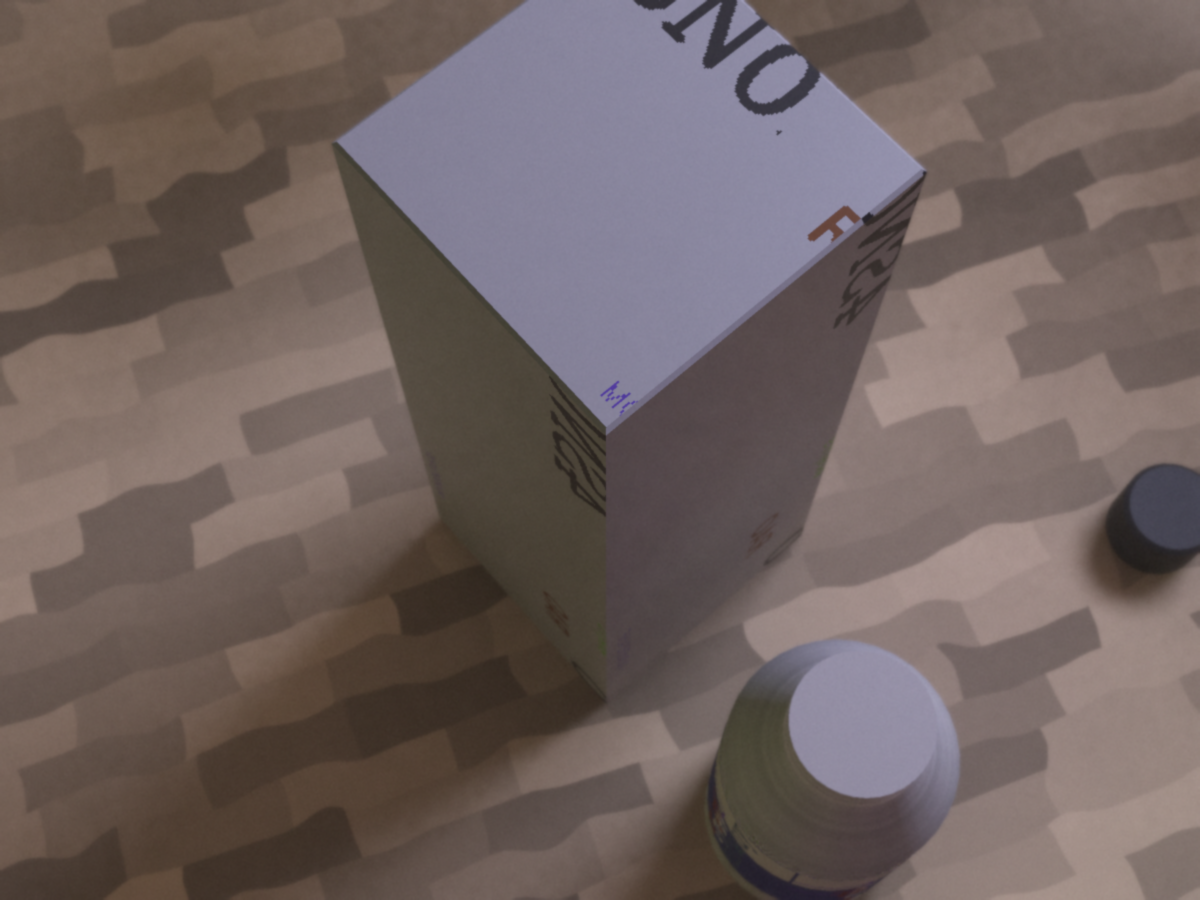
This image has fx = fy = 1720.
What's the depth of the spot at pixel [484, 563] in this frame? Answer in a sentence.

The range from the camera to the spot at pixel [484, 563] is 471 millimetres.

The bottle at [830, 772]: more than 600 millimetres from the lens or not? Reply YES or NO.

NO.

Please report the distance between the lens and the box at [626, 302]. Answer in a sentence.

The box at [626, 302] lies at roughly 281 millimetres from the camera.

Please determine how far apart the spot at pixel [484, 563] and the spot at pixel [752, 283] are. Answer in a sentence.

A straight line from the spot at pixel [484, 563] to the spot at pixel [752, 283] would be 206 millimetres long.

Please report the distance between the lens and the cylinder at [1157, 519]. Answer in a sentence.

The camera sees the cylinder at [1157, 519] at a depth of 460 millimetres.

Could you work out the distance between the bottle at [830, 772] and the cylinder at [1157, 519]? Answer in a sentence.

The bottle at [830, 772] and the cylinder at [1157, 519] sit about 161 millimetres from each other.

What's the distance from my viewpoint to the spot at pixel [351, 692]? Answer in a sentence.

From where the picture was taken, the spot at pixel [351, 692] is about 465 millimetres away.

